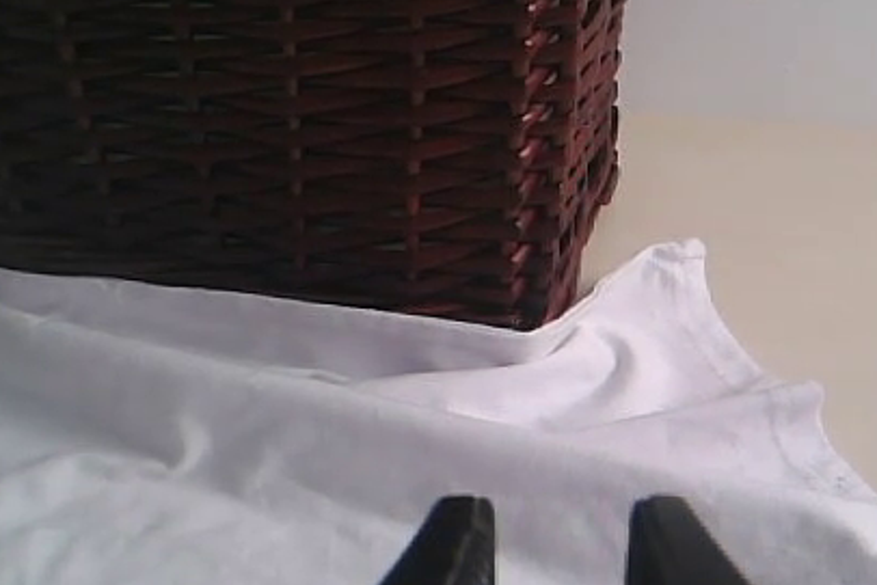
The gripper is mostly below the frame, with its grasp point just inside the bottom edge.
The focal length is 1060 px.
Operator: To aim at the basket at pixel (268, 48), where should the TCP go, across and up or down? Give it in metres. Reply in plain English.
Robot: Needs 0.095 metres left and 0.021 metres up to point at the basket.
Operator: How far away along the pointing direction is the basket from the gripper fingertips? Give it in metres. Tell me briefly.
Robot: About 0.261 metres, forward only.
